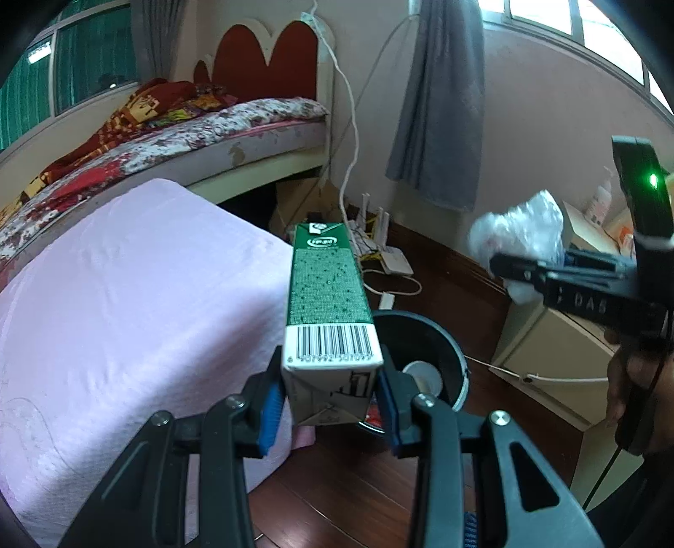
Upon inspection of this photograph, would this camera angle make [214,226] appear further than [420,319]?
No

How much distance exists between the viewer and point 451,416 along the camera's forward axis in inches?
2.54

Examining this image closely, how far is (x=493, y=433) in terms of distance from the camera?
0.180ft

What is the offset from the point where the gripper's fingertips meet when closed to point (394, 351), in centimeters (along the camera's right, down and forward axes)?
(14.0, 10.3, 39.9)

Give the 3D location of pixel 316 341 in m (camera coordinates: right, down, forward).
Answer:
(-0.005, 0.021, 0.100)

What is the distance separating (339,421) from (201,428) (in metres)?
0.07

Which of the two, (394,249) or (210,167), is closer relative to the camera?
(210,167)

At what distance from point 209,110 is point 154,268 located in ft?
4.43

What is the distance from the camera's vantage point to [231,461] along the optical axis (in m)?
0.05

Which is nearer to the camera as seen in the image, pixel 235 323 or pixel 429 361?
pixel 235 323

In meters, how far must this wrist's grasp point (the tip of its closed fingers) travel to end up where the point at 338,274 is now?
0.04

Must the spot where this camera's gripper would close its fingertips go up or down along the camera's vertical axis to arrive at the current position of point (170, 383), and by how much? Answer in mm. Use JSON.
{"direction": "down", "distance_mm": 44}

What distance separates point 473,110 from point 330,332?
703 mm

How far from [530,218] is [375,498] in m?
0.57

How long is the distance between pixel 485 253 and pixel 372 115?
91.4 centimetres

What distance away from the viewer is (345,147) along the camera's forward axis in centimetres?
98.7

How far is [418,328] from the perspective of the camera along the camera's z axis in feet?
1.53

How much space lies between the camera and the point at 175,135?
0.56m

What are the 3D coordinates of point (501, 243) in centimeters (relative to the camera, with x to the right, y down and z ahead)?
(13.0, -3.4, 16.1)

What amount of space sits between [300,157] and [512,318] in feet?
3.18

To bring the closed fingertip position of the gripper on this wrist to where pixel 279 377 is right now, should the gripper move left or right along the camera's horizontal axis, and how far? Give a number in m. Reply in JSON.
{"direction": "left", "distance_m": 0.019}

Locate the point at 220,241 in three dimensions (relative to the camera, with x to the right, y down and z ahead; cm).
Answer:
(-12.6, -5.3, 27.8)

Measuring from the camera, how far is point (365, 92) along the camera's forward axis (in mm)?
780

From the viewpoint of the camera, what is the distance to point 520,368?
0.52 m

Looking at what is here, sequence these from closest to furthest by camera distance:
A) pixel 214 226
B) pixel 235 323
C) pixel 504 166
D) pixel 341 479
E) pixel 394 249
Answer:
pixel 235 323
pixel 214 226
pixel 341 479
pixel 504 166
pixel 394 249

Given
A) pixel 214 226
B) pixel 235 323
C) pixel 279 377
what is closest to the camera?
pixel 279 377

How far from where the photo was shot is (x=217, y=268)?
24.5cm
